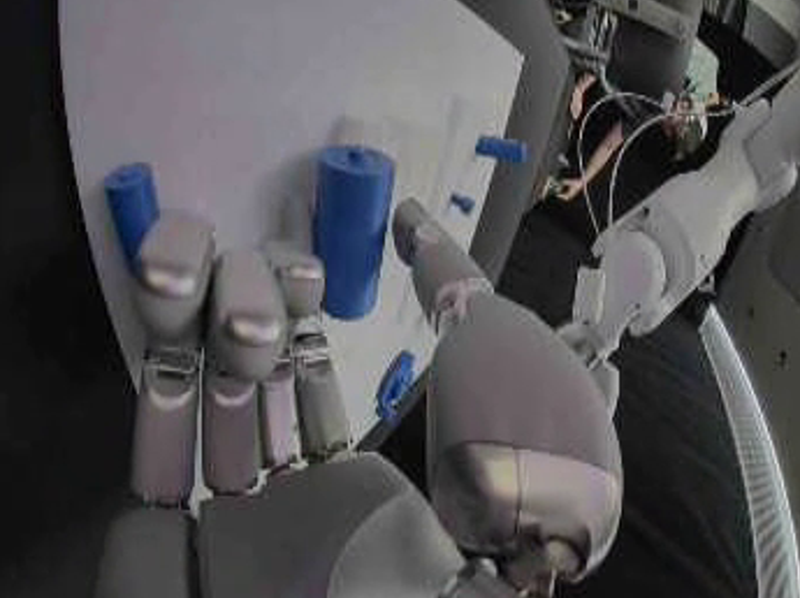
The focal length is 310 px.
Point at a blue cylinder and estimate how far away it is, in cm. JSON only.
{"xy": [353, 184], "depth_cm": 12.7}
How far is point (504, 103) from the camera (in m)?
0.296
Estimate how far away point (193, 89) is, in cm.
8.7
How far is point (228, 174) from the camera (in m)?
0.110
